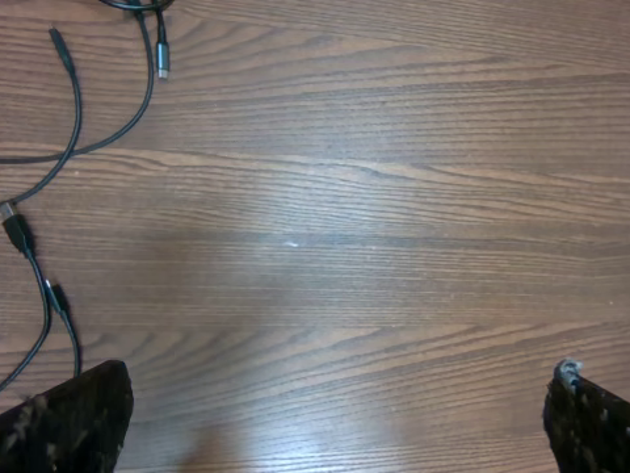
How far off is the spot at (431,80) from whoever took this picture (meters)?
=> Close to 0.426 m.
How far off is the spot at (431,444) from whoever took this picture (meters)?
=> Close to 0.428 m.
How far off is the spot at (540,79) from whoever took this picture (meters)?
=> Close to 0.444 m.
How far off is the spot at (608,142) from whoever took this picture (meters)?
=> Close to 0.457 m.
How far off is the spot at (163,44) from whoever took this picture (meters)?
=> Close to 0.384 m.
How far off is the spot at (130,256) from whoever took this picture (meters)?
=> Close to 0.386 m.
